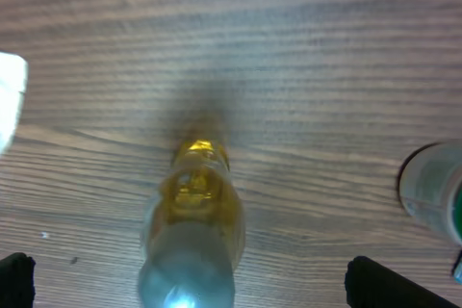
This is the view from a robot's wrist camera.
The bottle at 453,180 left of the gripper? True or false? false
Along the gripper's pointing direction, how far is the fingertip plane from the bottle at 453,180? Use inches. 3.9 in
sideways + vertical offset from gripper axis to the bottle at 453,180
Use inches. right: 6.3 in; down: 0.9 in
